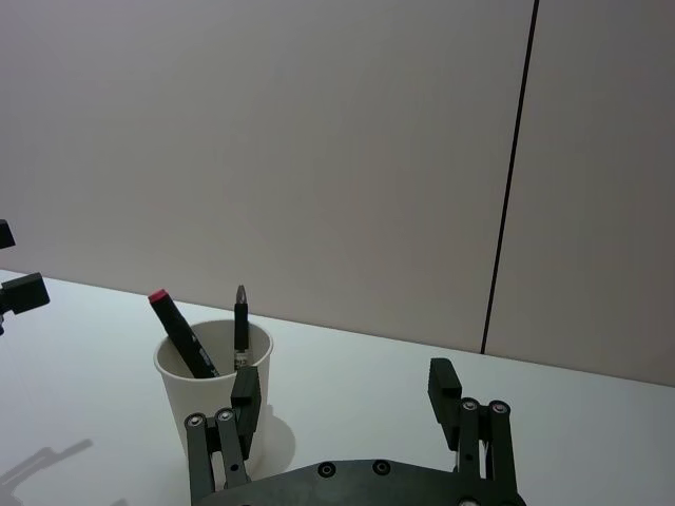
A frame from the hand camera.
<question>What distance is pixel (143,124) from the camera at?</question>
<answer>549mm</answer>
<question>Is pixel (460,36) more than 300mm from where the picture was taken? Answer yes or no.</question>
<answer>Yes</answer>
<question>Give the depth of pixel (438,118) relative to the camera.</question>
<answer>436mm</answer>
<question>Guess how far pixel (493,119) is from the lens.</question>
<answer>420mm</answer>
